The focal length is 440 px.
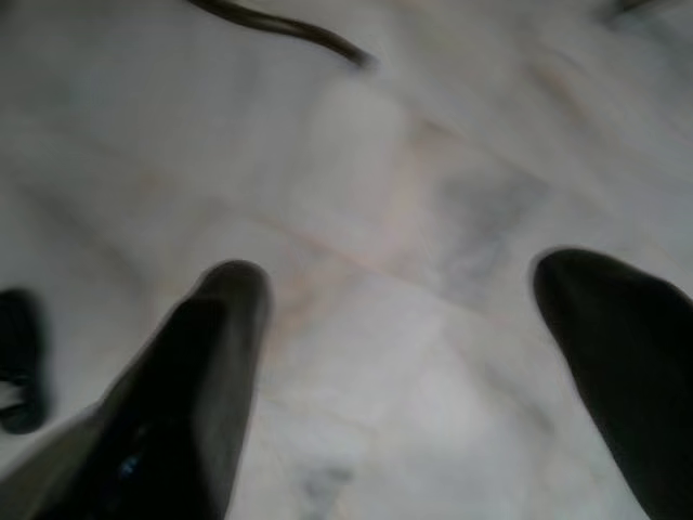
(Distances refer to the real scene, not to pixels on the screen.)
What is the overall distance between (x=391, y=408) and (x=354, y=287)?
7.54 inches

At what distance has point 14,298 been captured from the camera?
59.4 centimetres

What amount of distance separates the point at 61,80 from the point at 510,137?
0.777 m

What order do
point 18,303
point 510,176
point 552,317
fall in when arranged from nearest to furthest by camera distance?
point 552,317
point 18,303
point 510,176

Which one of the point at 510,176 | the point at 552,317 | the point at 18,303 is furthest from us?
the point at 510,176

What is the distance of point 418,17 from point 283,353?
0.591 m

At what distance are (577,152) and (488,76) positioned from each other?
7.89 inches

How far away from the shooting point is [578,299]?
0.083 m

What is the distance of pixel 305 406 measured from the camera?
24.97 inches

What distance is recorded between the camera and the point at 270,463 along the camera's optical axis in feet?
2.036

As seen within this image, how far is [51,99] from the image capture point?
749mm

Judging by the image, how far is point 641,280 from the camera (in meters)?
0.075

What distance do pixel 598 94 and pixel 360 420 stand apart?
0.678 m

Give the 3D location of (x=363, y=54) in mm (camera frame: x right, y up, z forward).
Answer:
(25, 316, 695)

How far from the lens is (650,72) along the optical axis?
0.770 meters

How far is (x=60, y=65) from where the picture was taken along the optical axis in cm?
75.6

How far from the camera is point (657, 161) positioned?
0.766 m

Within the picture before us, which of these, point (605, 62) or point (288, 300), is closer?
point (288, 300)

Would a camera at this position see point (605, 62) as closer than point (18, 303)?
No

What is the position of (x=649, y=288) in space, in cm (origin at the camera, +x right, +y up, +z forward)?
(5.0, -0.6, 7.2)

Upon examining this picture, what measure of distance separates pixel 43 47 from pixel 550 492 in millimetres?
1138

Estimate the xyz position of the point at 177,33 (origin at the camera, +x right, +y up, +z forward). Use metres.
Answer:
(-0.291, 0.376, 0.745)
